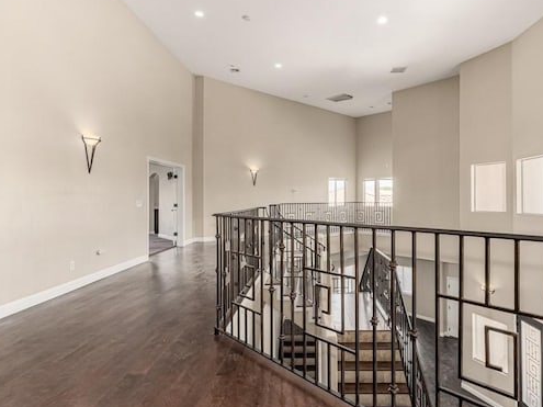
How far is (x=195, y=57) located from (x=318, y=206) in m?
6.49

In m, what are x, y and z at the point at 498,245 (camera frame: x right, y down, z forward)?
(4.62, 0.85, 5.91)

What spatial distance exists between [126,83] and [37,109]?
6.71ft

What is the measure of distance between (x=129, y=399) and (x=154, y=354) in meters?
0.57

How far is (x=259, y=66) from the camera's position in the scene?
763cm

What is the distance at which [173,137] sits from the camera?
7.52m

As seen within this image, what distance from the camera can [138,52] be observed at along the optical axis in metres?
6.01

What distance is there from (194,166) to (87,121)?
3759 mm

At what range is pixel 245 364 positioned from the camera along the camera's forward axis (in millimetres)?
2427

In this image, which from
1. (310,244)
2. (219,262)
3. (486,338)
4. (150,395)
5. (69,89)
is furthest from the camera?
(310,244)

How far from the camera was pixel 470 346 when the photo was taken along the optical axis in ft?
20.9

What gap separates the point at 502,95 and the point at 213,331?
266 inches

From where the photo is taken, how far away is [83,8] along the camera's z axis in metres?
4.67

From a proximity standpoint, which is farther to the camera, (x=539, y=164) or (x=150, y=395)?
(x=539, y=164)

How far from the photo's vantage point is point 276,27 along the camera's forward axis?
576 centimetres

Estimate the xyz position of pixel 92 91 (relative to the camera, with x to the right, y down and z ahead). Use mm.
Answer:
(-2613, -1660, 4905)

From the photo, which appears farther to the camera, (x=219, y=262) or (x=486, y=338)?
(x=219, y=262)

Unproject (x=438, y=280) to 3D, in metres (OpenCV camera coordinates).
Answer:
(0.87, 0.40, 1.55)

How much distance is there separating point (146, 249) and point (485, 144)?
23.9 feet

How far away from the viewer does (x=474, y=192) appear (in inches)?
257

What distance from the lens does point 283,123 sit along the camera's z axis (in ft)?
34.2

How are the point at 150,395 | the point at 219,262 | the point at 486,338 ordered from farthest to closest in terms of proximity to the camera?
the point at 219,262, the point at 150,395, the point at 486,338

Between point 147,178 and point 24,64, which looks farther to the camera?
point 147,178
